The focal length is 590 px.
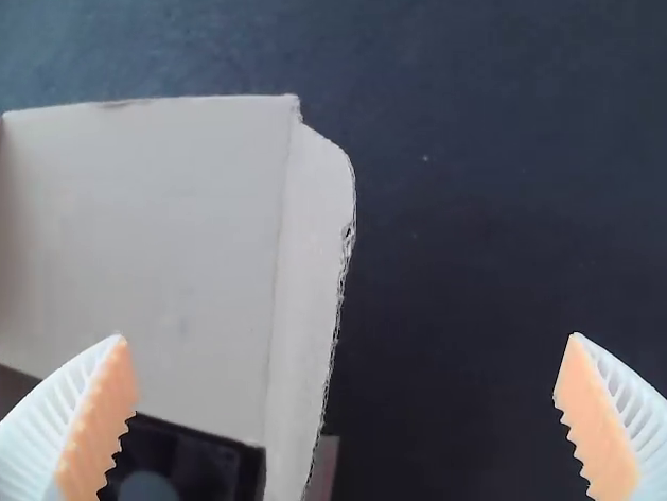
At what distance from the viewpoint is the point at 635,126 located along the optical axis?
28.9 cm

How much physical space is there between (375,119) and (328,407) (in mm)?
162

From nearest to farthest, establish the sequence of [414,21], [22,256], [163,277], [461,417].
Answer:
[163,277], [22,256], [461,417], [414,21]

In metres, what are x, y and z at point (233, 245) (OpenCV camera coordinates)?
(-0.035, -0.002, 0.203)

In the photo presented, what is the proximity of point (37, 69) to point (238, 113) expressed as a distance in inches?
13.10

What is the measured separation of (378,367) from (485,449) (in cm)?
6.9

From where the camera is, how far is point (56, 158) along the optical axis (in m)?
0.230

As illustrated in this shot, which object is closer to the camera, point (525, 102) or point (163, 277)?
point (163, 277)

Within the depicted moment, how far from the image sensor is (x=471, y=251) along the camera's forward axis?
29.3 cm

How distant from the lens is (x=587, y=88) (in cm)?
30.3

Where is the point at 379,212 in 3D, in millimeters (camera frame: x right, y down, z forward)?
(24, -20, 311)

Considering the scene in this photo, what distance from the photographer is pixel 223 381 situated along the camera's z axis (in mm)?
202

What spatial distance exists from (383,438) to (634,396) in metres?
0.188

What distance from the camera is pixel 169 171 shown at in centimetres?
21.2

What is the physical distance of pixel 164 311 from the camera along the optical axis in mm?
210

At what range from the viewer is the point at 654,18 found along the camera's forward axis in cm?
30.5

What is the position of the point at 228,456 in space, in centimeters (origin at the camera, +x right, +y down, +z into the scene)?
(-5.1, 10.0, 26.6)

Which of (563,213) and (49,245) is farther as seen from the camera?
(563,213)

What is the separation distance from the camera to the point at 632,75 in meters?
0.298

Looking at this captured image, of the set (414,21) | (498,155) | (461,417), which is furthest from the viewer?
(414,21)

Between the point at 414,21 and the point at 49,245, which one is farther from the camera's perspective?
the point at 414,21

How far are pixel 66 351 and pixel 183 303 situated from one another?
0.223 feet

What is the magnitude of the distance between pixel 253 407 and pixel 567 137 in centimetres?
22.1
